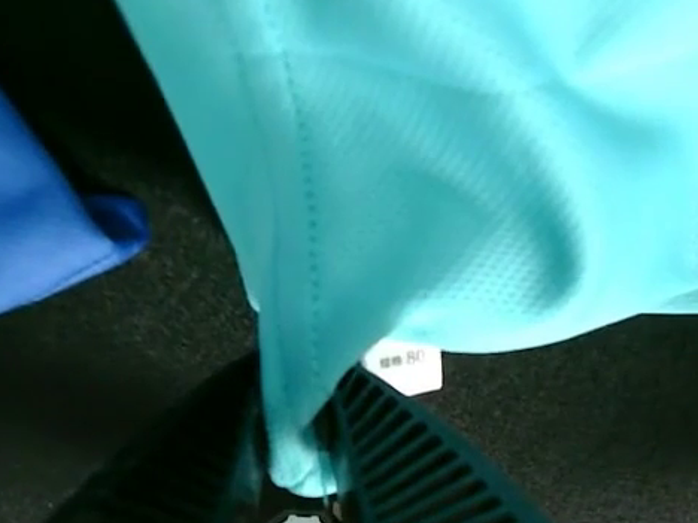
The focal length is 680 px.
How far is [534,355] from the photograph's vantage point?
0.177 metres

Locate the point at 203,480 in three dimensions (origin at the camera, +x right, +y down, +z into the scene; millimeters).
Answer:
(-20, 30, 93)

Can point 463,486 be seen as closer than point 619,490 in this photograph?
Yes

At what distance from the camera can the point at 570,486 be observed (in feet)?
0.672

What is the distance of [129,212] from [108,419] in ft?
0.225

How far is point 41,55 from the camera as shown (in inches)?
5.00

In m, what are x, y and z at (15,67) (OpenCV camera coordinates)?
(-0.062, -0.036, 0.128)

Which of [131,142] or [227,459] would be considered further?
[131,142]

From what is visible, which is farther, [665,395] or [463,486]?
[665,395]

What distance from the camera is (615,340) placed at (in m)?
0.176

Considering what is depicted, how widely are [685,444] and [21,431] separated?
18.7cm

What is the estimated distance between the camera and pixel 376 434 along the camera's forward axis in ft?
0.336

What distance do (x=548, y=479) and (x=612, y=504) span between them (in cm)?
2.7

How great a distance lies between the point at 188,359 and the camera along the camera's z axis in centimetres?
17.2

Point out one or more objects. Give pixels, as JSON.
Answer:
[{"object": "teal shirt", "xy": [527, 142]}, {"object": "small white tag", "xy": [403, 362]}]

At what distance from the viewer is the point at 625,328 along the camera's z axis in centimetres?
17.4

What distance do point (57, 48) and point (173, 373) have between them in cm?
8.3

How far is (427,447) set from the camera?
0.323 ft
